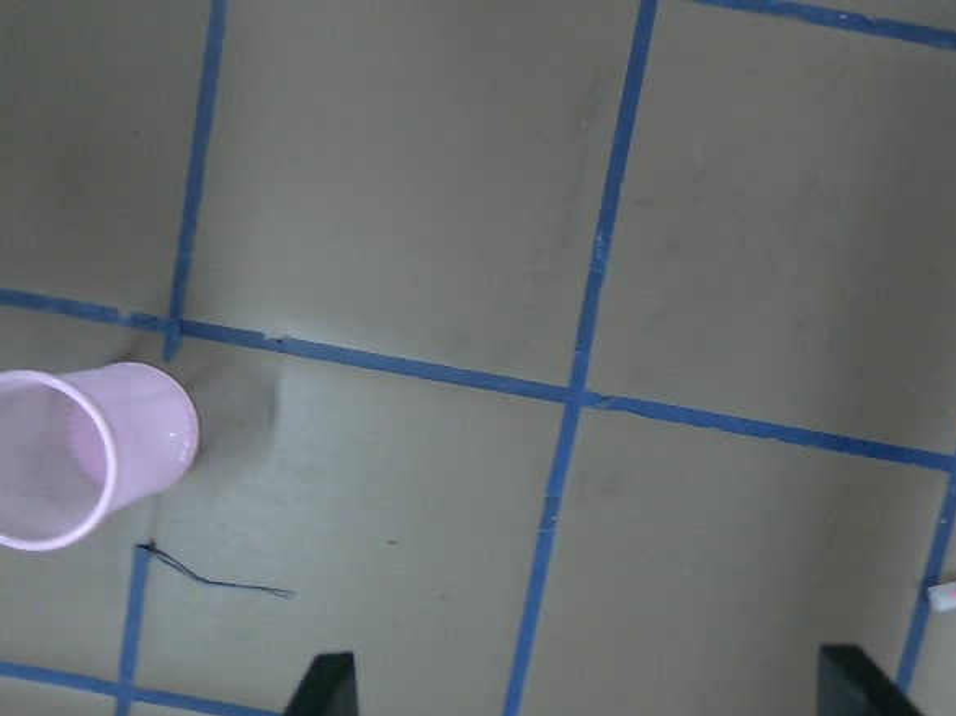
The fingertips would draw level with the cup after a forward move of 28 centimeters.
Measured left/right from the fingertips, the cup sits 28 centimeters to the left.
